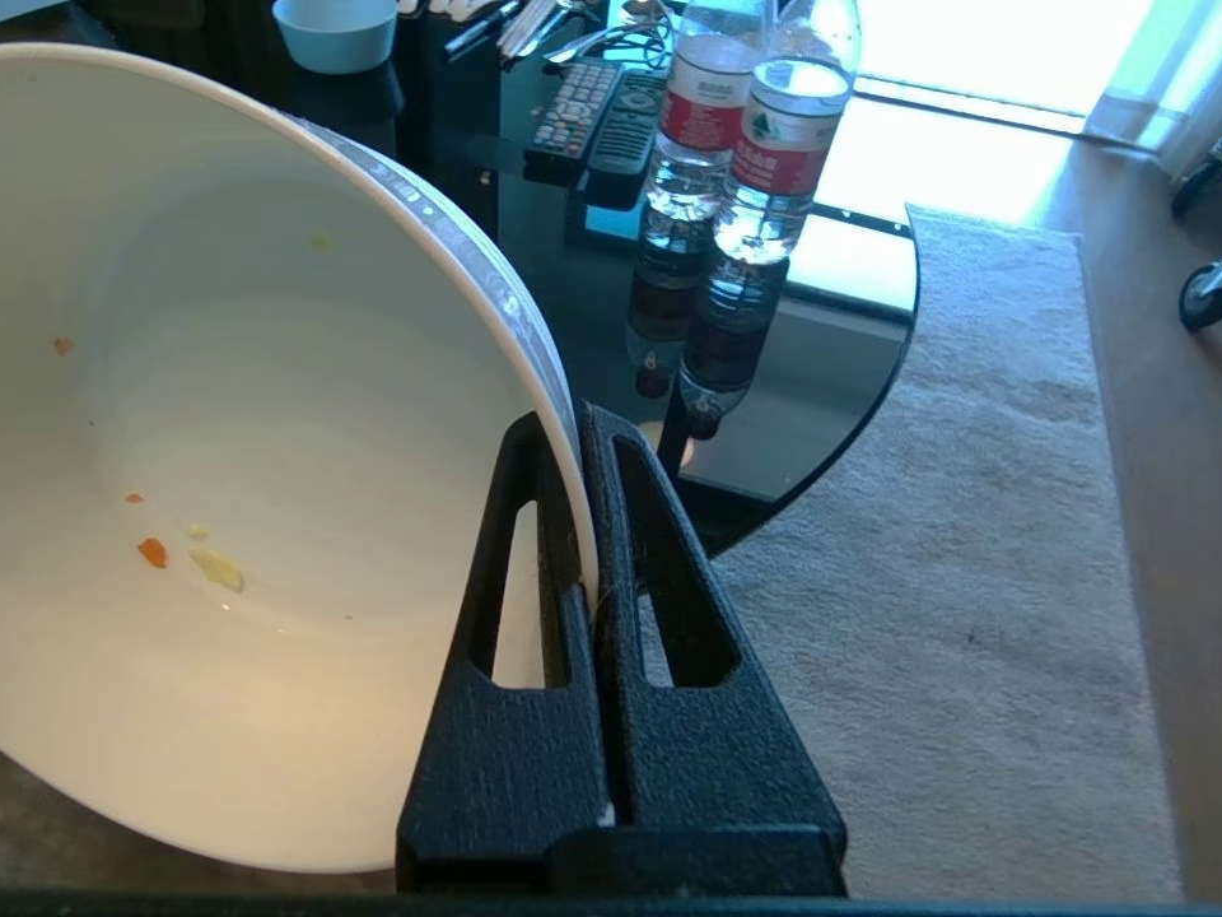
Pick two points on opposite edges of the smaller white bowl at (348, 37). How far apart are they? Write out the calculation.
True size ≈ 10.6 cm
Edges: (283, 37), (393, 37)
Size in the image = 393 - 283 = 110 px
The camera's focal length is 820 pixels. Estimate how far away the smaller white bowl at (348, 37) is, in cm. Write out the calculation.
Depth = focal length · true size / size in the image = 820 · 10.6 / 110 = 79.0 cm
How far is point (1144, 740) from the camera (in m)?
0.82
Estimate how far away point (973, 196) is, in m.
1.46
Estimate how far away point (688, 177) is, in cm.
60.7
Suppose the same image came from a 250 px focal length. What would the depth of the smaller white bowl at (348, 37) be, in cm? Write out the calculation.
Depth = focal length · true size / size in the image = 250 · 10.6 / 110 = 24.1 cm
